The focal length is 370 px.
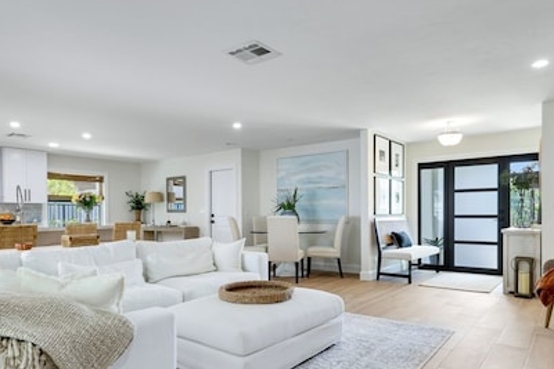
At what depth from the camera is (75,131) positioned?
5730 millimetres

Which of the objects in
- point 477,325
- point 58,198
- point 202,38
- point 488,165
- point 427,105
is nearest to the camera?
point 202,38

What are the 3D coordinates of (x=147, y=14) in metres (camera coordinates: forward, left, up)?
(2.48, 0.84, 1.08)

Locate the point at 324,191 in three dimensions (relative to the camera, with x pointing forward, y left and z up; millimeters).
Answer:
(7091, -870, -167)

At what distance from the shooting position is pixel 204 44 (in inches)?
115

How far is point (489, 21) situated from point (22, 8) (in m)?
3.02

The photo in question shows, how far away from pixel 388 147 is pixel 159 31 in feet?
15.8

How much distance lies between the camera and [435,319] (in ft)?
12.1

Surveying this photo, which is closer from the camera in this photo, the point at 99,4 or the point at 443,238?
the point at 99,4

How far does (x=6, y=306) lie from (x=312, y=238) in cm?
622

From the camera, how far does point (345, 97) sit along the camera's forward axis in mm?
4399

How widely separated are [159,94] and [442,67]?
280cm

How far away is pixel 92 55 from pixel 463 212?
6183 millimetres

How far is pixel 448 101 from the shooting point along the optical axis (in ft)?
15.2

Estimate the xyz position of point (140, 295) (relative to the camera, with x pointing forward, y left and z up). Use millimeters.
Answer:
(2870, 1109, -903)

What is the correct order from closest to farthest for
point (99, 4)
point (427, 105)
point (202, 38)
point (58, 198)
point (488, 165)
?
point (99, 4), point (202, 38), point (427, 105), point (488, 165), point (58, 198)

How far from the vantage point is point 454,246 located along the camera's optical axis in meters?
6.74

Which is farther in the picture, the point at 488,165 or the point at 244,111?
the point at 488,165

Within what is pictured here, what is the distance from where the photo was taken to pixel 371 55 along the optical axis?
3248 millimetres

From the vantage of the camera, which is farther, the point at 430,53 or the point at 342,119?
the point at 342,119

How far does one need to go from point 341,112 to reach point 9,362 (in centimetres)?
454

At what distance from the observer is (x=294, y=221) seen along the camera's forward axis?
19.0ft

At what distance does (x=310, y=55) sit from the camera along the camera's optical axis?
321 centimetres
